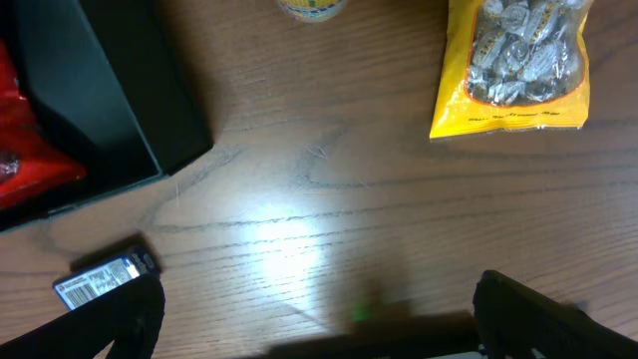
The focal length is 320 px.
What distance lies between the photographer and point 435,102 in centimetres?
24.1

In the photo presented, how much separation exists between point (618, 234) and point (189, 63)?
37.2 centimetres

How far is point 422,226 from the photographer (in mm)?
270

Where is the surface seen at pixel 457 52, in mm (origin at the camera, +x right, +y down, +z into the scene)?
(91, -81, 207)

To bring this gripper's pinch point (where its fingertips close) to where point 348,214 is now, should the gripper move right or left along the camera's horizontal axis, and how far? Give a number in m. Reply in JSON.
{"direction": "right", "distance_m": 0.027}

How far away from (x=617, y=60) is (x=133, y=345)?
0.328m

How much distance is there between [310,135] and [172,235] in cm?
14.7

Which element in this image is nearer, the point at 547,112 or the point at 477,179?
the point at 547,112

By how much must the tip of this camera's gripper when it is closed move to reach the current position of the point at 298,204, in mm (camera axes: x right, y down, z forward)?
(-14, -13, 172)

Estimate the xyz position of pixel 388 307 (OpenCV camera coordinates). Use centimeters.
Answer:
(6.6, 11.8, 29.4)

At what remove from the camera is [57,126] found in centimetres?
24.9

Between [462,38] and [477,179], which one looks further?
[477,179]

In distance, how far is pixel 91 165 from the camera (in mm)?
257

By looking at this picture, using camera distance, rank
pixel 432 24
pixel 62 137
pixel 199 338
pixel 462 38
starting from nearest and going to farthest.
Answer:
1. pixel 462 38
2. pixel 432 24
3. pixel 62 137
4. pixel 199 338

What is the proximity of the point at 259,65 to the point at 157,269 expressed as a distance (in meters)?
0.198

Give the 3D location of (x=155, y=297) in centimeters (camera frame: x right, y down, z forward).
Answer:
(-4.6, 3.4, 9.2)

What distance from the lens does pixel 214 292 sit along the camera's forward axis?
293 mm

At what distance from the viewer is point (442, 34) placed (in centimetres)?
22.8

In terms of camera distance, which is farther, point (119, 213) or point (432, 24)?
point (119, 213)

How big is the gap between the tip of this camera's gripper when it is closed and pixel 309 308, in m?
0.218

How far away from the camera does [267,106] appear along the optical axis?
0.244 meters

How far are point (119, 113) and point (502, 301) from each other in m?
0.269

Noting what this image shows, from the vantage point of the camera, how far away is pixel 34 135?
230 millimetres

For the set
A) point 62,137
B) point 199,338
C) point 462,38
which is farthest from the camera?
point 199,338

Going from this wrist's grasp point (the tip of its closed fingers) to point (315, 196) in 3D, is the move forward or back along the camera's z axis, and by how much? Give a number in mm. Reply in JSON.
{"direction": "forward", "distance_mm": 170}

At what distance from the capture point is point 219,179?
26.2 cm

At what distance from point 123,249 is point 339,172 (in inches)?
7.90
